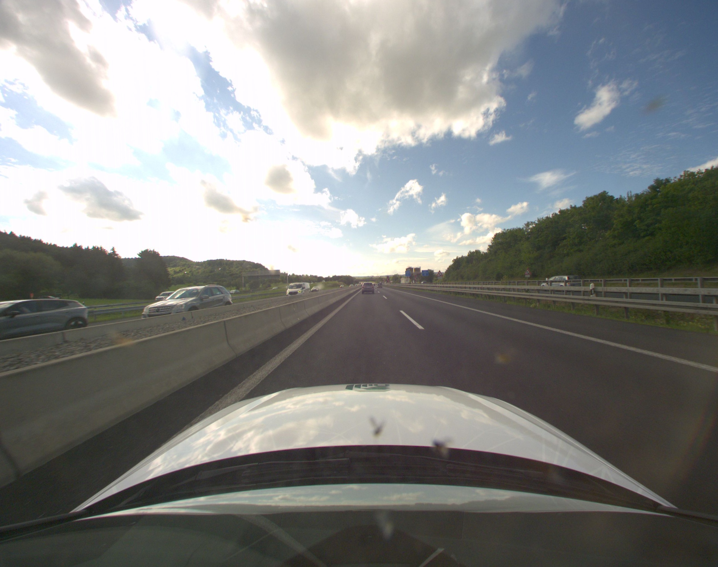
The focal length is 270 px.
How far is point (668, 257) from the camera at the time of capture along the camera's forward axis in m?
29.6

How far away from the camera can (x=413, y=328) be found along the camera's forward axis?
885 cm

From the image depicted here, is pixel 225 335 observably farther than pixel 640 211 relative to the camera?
No

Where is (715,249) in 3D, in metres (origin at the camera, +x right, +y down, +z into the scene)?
(33.26, -3.06, 25.38)

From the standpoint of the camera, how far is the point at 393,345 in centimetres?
659

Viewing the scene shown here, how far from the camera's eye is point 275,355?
5777 millimetres

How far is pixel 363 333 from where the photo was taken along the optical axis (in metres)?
8.26

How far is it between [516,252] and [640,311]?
5148 cm

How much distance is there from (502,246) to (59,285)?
123852 mm

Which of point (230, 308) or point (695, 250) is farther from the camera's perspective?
point (695, 250)

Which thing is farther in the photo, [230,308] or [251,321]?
[230,308]

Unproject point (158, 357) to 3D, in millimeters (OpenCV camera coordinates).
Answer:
(-2956, 1069, 3865)

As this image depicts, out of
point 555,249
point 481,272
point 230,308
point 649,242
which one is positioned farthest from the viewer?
point 481,272

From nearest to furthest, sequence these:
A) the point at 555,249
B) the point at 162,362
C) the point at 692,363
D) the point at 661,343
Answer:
the point at 162,362 → the point at 692,363 → the point at 661,343 → the point at 555,249

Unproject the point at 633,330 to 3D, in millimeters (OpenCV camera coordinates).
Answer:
(7639, 1363, 7613)

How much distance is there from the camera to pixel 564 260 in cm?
4460

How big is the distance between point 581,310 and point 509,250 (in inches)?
2072

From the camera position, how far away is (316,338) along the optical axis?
7.60 m

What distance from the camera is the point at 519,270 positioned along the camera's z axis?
53519mm

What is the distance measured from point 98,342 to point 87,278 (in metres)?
104

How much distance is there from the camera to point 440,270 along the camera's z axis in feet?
150

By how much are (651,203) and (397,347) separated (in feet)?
143

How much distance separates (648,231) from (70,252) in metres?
129
